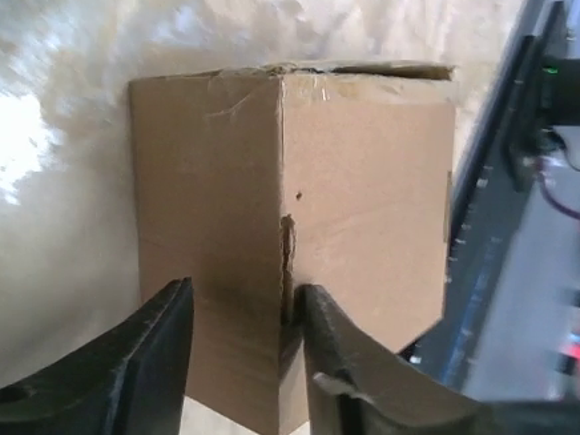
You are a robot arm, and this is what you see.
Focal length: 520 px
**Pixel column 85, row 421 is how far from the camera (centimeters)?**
6.2

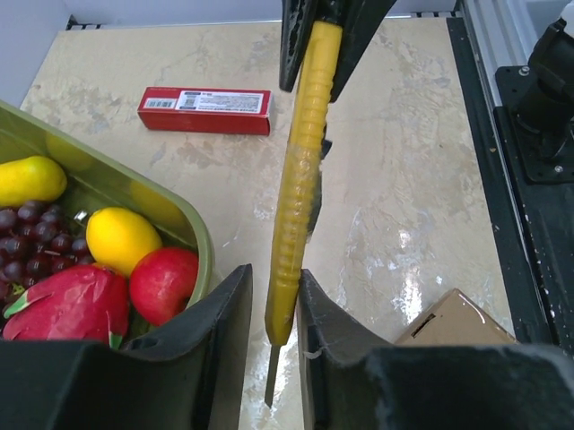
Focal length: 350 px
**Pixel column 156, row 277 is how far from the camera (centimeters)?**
31.5

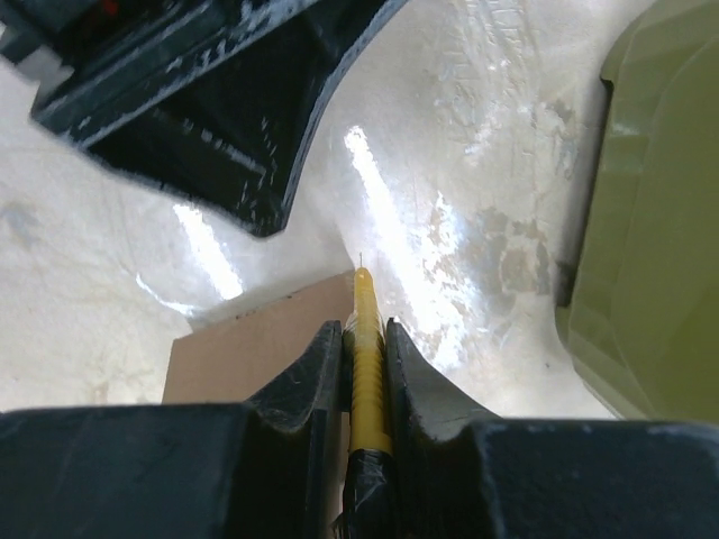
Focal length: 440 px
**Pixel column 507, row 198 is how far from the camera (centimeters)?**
24.8

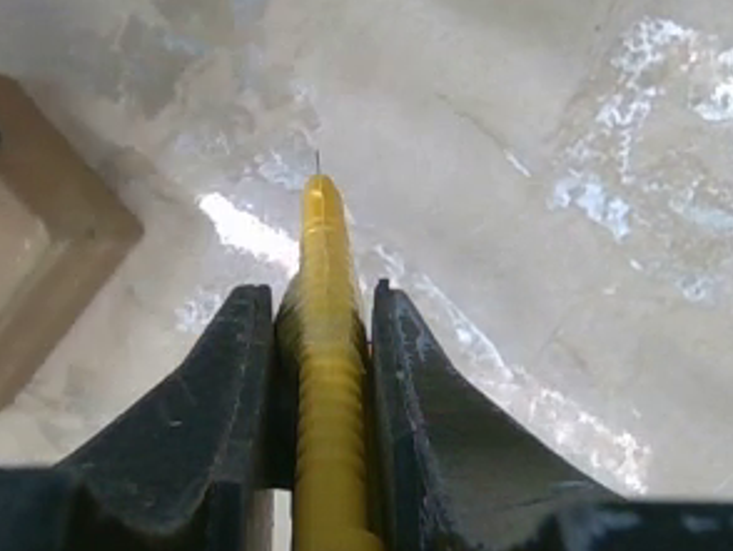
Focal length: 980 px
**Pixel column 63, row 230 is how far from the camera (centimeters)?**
36.3

